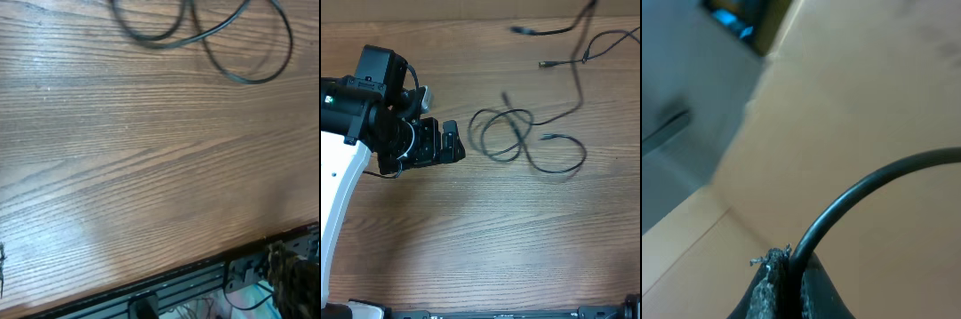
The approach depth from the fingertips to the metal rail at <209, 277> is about 27 centimetres.
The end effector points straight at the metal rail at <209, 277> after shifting 12 centimetres right and 31 centimetres down.
